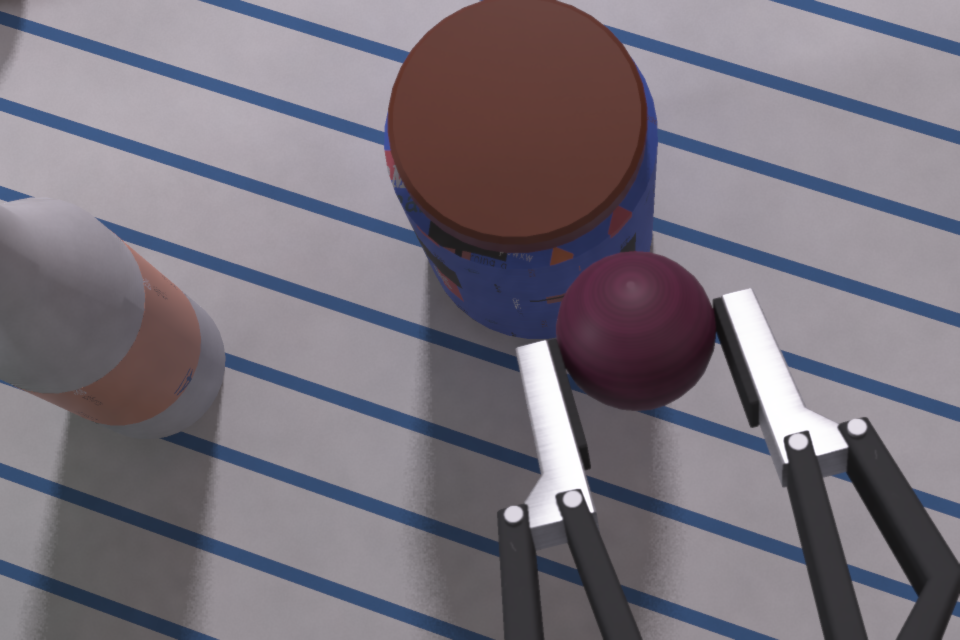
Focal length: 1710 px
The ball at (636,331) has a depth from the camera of 43.8 cm.
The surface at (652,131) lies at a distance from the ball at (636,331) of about 12.6 cm.
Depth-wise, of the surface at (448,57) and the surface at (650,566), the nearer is the surface at (448,57).
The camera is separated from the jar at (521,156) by 52.9 cm.
